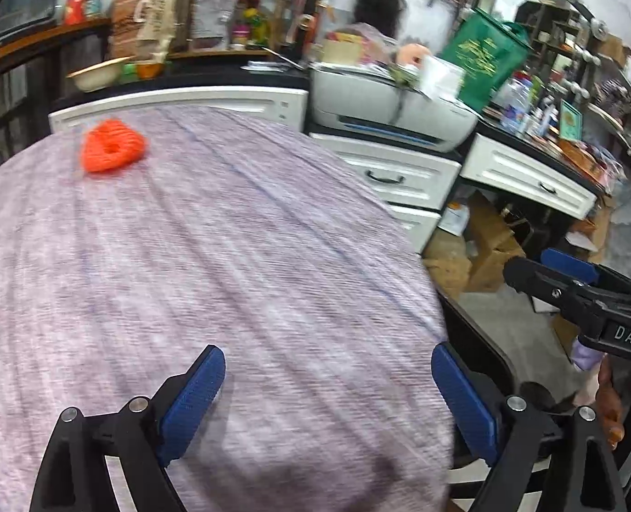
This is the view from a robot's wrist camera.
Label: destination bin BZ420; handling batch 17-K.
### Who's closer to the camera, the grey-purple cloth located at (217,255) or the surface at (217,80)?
the grey-purple cloth located at (217,255)

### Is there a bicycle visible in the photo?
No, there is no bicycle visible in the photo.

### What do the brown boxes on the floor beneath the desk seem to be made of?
They seem to be made of cardboard.

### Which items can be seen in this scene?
A covered table, a bright orange item, a bowl, a printer, drawers, a green bag, boxes and gripper jaws.

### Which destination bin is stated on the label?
The destination bin stated on the label is BZ420.

